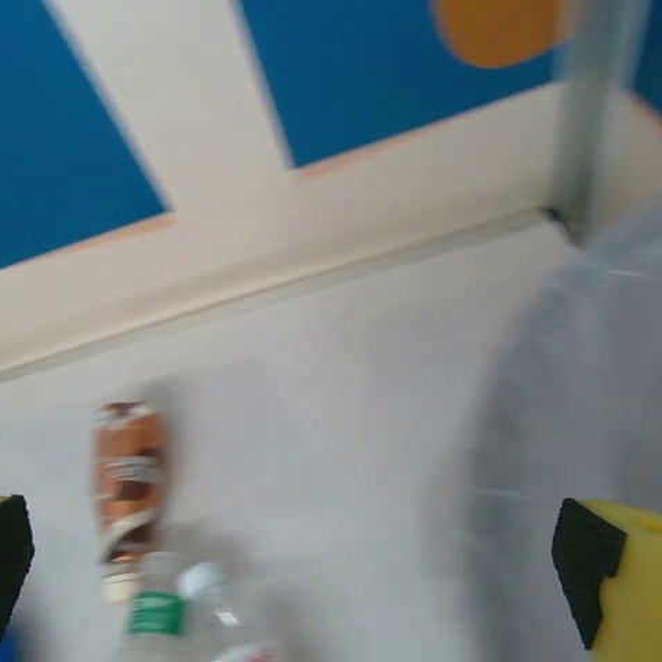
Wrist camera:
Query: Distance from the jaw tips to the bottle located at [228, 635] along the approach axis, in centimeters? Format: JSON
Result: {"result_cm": 16.8}
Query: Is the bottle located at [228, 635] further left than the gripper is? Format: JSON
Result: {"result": true}
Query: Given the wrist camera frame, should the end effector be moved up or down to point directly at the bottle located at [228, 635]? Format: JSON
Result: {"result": "down"}
